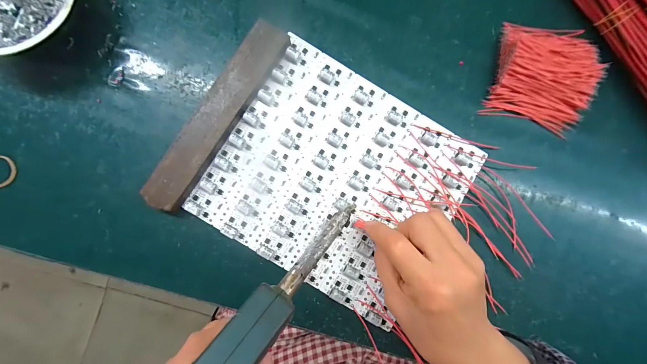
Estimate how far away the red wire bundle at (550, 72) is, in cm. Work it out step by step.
Opposite edges: (499, 44), (605, 74)
Real size ≈ 11.4 cm
Size in pixels = √((605 - 499)² + (74 - 44)²) = 110 px
Focal length ≈ 270 px
Distance = focal length · real size / size in pixels = 270 · 11.4 / 110 = 28.0 cm
